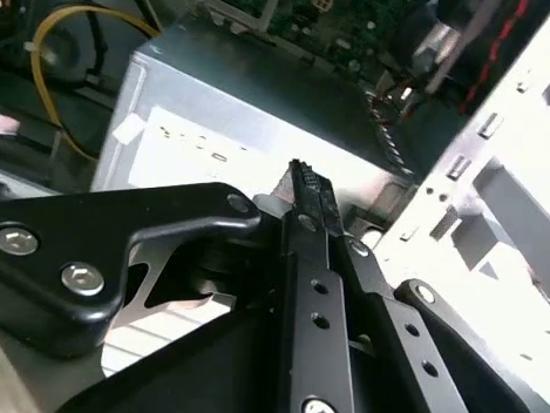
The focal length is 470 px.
The Euclidean distance from the power supply box at x=235, y=90 to the spot at x=537, y=188 measures thirty centimetres.
The distance of the spot at x=176, y=291 from the spot at x=414, y=113 is about twenty-one centimetres.
The camera is separated from the power supply box at x=235, y=90 by twenty-one centimetres.
The offset in depth of the spot at x=188, y=143 relative to the spot at x=350, y=350 is twelve centimetres.
Along the camera's viewing axis, the spot at x=176, y=291 is eleven centimetres out.
The spot at x=369, y=339 has a depth from the camera of ten centimetres.
From where the picture was taken, the spot at x=537, y=188 is about thirty-nine centimetres away.
Going straight from the spot at x=188, y=143 to the spot at x=369, y=339 covers fifteen centimetres.
